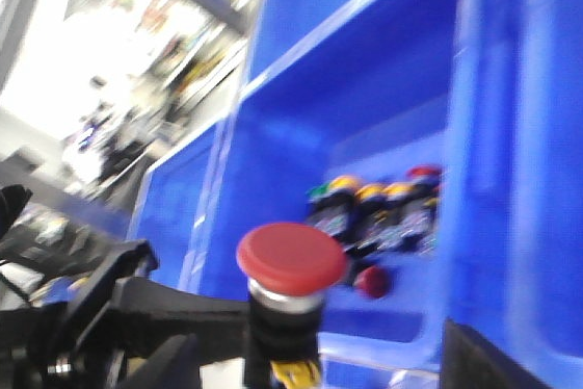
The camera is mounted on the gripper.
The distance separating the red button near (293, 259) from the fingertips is 5.9 centimetres.
